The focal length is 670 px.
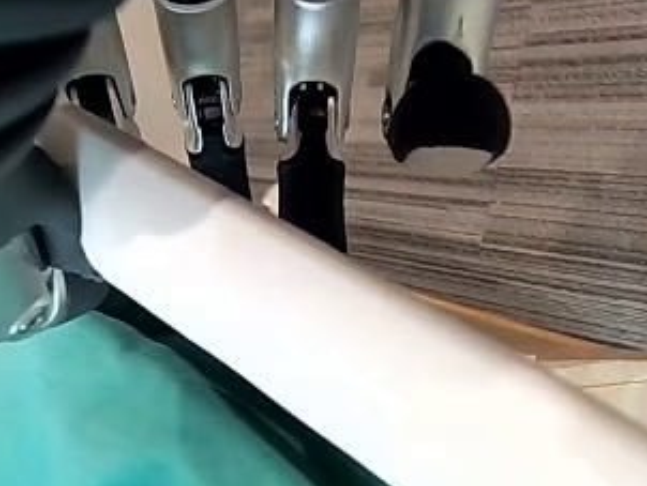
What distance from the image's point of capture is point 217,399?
135 mm

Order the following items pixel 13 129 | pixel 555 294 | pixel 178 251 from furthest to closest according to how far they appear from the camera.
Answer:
1. pixel 555 294
2. pixel 178 251
3. pixel 13 129

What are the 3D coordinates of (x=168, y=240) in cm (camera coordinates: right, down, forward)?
(-2.1, 0.0, 9.0)

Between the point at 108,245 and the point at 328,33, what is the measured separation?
67 mm

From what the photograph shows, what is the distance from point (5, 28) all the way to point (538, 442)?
0.07m

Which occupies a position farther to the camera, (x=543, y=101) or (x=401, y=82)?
(x=543, y=101)

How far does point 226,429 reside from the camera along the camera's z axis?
0.13 metres

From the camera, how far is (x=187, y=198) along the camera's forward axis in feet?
0.30

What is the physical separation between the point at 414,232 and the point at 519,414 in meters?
0.76

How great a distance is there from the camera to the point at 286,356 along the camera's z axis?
0.09 m

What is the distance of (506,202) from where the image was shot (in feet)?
2.53

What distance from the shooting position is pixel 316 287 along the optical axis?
8.7 cm

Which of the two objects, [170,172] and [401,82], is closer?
[170,172]

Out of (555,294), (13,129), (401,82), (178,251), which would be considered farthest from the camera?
(555,294)

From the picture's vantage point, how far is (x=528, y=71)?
2.545ft

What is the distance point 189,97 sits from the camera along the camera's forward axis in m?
0.15

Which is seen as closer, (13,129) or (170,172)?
(13,129)

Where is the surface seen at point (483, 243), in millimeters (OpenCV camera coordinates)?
(176, 1, 779)

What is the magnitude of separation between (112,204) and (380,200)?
782 mm

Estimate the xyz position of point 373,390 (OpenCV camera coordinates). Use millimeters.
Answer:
(6, 18, 83)

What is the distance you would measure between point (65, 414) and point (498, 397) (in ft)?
0.33

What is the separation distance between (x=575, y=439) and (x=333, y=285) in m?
0.03

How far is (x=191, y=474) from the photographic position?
133 mm
